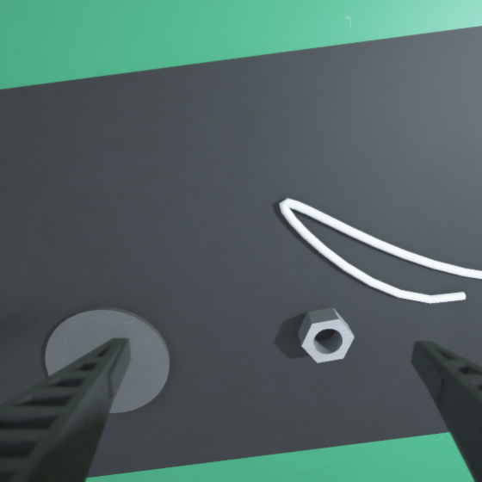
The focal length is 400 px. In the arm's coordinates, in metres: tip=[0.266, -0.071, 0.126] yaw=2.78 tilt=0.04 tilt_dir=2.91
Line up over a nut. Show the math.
Nut: pixel (330, 344)
Where the gripper would land: (247, 223)
Gap right in the picture ≈ 0.061 m
Gap up in the picture ≈ -0.089 m
Picture right, in the arm's axes = (cos(yaw), sin(yaw)) = (cos(2.78), sin(2.78)) = (-0.935, 0.354)
Picture up, in the arm's axes = (-sin(yaw), cos(yaw)) = (-0.354, -0.935)
Move = gap right * picture right + gap up * picture up = 0.061 * (-0.935, 0.354) + (-0.089) * (-0.354, -0.935) = (-0.026, 0.105) m
Goal = tip + move = (0.266, -0.071) + (-0.026, 0.105) = (0.240, 0.034) m
Distance to move = sqrt((-0.026)^2 + 0.105^2) = 0.108 m
Lined up before moving (within 0.02 m)? 0.108 >= 0.02, so no
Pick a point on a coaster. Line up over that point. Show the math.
Coaster: pixel (103, 328)
Where the gripper would land: (247, 223)
Gap right in the picture ≈ -0.101 m
Gap up in the picture ≈ -0.075 m
Picture right, in the arm's axes = (cos(yaw), sin(yaw)) = (cos(2.78), sin(2.78)) = (-0.935, 0.354)
Picture up, in the arm's axes = (-sin(yaw), cos(yaw)) = (-0.354, -0.935)
Move = gap right * picture right + gap up * picture up = -0.101 * (-0.935, 0.354) + (-0.075) * (-0.354, -0.935) = (0.121, 0.034) m
Goal = tip + move = (0.266, -0.071) + (0.121, 0.034) = (0.387, -0.037) m
Distance to move = sqrt(0.121^2 + 0.034^2) = 0.126 m
Lined up before moving (within 0.02 m)? 0.126 >= 0.02, so no
